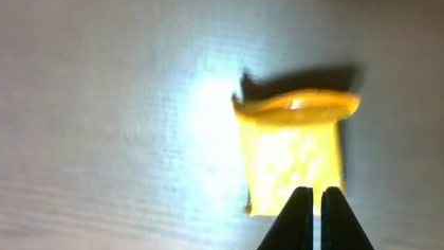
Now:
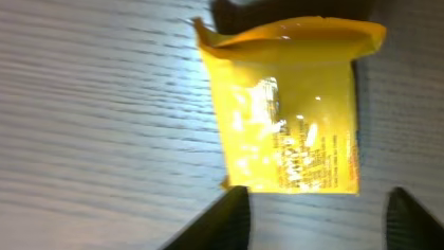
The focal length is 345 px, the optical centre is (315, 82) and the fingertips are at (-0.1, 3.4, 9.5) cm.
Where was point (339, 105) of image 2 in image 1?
[329, 152]
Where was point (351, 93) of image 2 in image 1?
[337, 143]
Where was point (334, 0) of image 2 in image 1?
[325, 78]
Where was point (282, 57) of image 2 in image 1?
[290, 119]
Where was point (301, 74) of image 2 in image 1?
[303, 130]
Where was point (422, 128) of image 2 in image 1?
[391, 168]
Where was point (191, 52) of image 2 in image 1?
[227, 116]
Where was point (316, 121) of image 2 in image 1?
[313, 163]
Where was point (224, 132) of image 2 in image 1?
[250, 173]
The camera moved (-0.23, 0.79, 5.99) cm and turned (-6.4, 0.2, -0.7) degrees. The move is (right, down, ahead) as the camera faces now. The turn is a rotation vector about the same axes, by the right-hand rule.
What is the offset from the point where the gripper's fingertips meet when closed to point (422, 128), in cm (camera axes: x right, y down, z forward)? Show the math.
In image 1: (391, 168)
Lens distortion: small
Without the rotation = (391, 168) rotated by (6.4, -0.2, 0.7) degrees = (387, 129)
Shift in x = 387 - 422 = -35 px
Pixels from centre = 387 - 315 = 72 px
Depth = (focal length · move right - pixels from centre · move ahead) / shift = (345 · (-0.23) - 72 · 5.99) / (-35) = (-79.35 - 431.28) / (-35) = -510.63 / (-35) = 14.6 cm
Right of the camera = (x - centre x) · depth / focal length = (422 - 315) · 14.6 / 345 = 4.5 cm
Down from the camera = (y - centre y) · depth / focal length = (128 - 82) · 14.6 / 345 = 1.9 cm
From the fingertips = (right, down, depth) - fingertips = (4.5, 1.9, 14.6) - (-0.1, 3.4, 9.5) = (4.6, -1.5, 5.1) cm
Would the fingertips close on that exact spot? no
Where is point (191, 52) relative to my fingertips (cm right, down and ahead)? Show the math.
In image 1: (227, 116)
Lens distortion: small
Without the rotation = (227, 116) rotated by (6.4, -0.2, 0.7) degrees = (226, 76)
Shift in x = 226 - 191 = 35 px
Pixels from centre = 226 - 315 = -89 px
Depth = (focal length · move right - pixels from centre · move ahead) / shift = (345 · (-0.23) - (-89) · 5.99) / 35 = (-79.35 - (-533.11)) / 35 = 453.76 / 35 = 13.0 cm
Right of the camera = (x - centre x) · depth / focal length = (191 - 315) · 13.0 / 345 = -4.7 cm
Down from the camera = (y - centre y) · depth / focal length = (52 - 82) · 13.0 / 345 = -1.1 cm
From the fingertips = (right, down, depth) - fingertips = (-4.7, -1.1, 13.0) - (-0.1, 3.4, 9.5) = (-4.6, -4.5, 3.5) cm
Would the fingertips close on that exact spot? no
